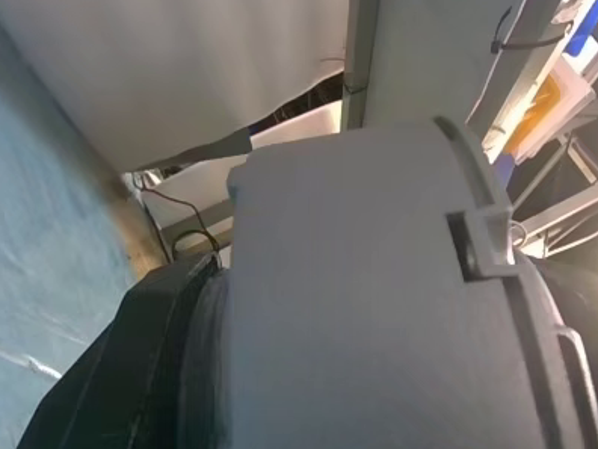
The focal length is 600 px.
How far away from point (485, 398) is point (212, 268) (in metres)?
0.042

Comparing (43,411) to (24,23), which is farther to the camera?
(24,23)

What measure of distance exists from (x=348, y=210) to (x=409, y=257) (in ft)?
0.034

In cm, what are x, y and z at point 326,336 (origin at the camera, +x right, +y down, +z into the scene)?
(0.3, 1.2, 6.6)

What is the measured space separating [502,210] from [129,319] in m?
0.047

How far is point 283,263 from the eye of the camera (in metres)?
0.071

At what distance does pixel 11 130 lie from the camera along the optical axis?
1.904 ft

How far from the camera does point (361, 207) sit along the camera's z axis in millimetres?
75

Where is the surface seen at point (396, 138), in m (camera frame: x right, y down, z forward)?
(0.014, -0.012, 0.084)

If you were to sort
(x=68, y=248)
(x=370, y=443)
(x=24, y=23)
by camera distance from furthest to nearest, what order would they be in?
1. (x=24, y=23)
2. (x=68, y=248)
3. (x=370, y=443)

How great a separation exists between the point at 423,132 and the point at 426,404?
39mm

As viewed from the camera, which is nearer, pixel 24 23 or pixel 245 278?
pixel 245 278

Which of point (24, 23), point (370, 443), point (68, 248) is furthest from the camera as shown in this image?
point (24, 23)

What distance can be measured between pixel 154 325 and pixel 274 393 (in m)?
0.017

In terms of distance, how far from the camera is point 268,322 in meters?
0.068

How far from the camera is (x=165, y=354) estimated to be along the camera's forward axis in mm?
68

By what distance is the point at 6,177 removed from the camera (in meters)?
0.488

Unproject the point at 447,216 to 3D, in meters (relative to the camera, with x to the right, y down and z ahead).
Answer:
(0.018, -0.001, 0.072)

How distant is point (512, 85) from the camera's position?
1.759 feet

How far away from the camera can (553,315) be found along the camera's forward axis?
0.215 feet

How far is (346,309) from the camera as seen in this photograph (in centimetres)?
6.7

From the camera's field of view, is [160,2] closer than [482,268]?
No
